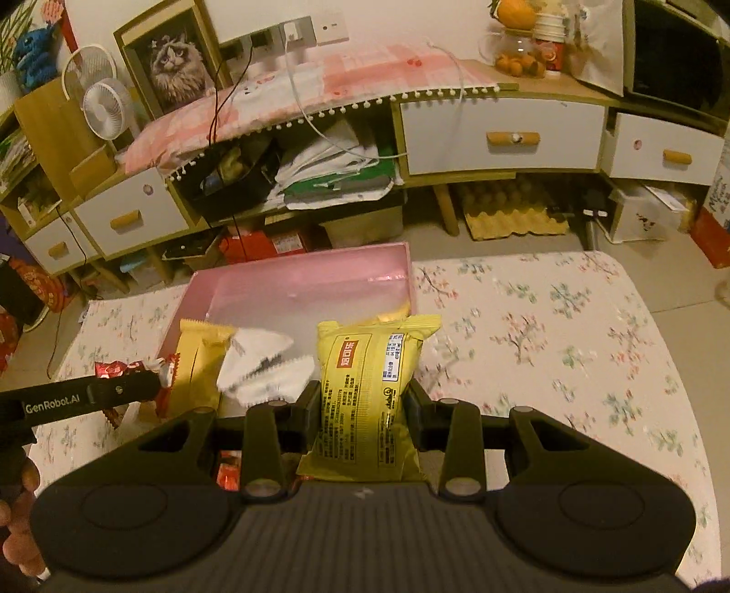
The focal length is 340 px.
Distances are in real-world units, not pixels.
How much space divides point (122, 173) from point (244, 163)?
1.133 feet

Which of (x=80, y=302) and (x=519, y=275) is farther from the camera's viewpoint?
(x=80, y=302)

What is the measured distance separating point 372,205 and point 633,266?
0.713 metres

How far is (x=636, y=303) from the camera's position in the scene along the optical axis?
11.01 inches

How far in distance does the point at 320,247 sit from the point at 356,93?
1.471 ft

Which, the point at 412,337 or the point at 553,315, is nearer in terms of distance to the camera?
the point at 412,337

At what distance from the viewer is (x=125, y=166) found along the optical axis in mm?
679

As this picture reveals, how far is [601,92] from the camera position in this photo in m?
0.519

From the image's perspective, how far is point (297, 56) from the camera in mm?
707

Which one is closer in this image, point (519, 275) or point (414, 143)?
point (519, 275)

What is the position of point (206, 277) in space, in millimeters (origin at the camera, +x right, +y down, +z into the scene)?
(-188, -40, 379)

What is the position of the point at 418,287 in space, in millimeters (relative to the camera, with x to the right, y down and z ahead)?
(58, -23, 352)

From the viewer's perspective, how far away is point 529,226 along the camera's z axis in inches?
31.96

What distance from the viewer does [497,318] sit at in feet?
1.008

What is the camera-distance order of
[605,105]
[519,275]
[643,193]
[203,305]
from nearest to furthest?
[519,275] → [203,305] → [605,105] → [643,193]

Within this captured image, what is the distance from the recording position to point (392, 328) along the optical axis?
0.141m

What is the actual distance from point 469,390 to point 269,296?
24.1 cm

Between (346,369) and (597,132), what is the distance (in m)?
0.804

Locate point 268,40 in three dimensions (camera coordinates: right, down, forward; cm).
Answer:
(-24.0, -69.3, 64.5)

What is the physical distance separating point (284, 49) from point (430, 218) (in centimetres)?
62.9

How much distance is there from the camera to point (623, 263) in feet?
2.289

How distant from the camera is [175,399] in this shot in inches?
10.13

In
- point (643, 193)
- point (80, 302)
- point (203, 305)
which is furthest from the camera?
point (80, 302)
